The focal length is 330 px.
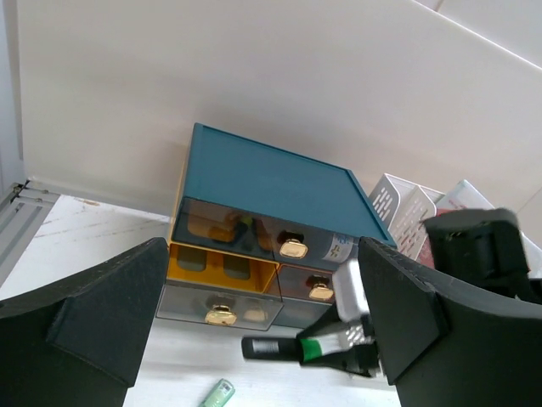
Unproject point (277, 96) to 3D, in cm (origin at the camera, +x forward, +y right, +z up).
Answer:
(63.5, 1.2, 20.4)

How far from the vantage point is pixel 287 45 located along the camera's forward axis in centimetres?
58.3

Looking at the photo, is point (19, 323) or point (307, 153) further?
point (307, 153)

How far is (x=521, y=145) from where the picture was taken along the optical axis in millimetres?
767

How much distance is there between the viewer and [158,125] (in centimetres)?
64.0

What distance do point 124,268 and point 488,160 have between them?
0.890 metres

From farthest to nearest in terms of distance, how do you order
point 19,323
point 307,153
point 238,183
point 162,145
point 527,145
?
point 527,145, point 307,153, point 162,145, point 238,183, point 19,323

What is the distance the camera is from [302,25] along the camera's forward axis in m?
0.567

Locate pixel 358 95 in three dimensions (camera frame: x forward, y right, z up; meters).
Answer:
(0.652, 0.171, 0.212)

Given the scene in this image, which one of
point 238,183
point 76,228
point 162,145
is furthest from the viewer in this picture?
point 162,145

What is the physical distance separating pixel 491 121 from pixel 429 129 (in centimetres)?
14.2

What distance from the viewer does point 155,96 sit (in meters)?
0.607

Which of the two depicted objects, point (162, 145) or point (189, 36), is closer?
point (189, 36)

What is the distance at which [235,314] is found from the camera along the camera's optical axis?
438mm

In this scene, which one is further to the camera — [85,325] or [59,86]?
[59,86]

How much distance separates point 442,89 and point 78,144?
2.385 ft

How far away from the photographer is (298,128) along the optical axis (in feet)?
2.229

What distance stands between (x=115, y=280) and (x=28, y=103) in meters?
0.652

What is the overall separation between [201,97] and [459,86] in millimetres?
510

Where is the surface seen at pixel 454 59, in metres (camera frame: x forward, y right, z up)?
(0.630, 0.350, 0.274)

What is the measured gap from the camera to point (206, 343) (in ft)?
1.695

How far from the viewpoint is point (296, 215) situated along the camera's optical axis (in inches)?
18.45

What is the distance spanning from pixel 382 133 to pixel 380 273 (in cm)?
64.8
